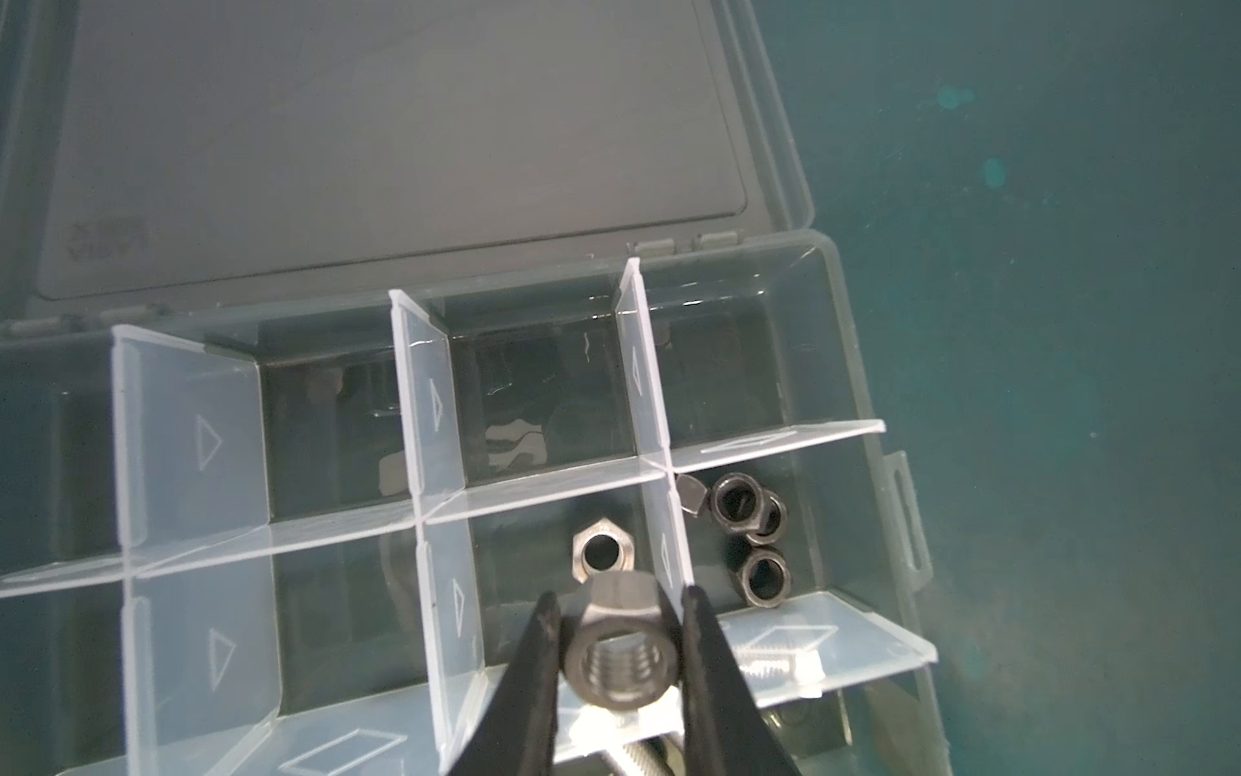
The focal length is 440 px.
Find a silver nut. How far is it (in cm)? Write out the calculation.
Pixel: (601, 545)
Opposite edges: (573, 555), (632, 539)
Apparent span = sqrt((632 - 573)**2 + (555 - 539)**2) = 61 px
Physical span ~ 2.3 cm
Distance from the camera = focal length * physical span / apparent span = 440 * 2.3 / 61 = 16.6 cm
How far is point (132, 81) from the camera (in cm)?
18.5
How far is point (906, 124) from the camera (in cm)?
21.8
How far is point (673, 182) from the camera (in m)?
0.20
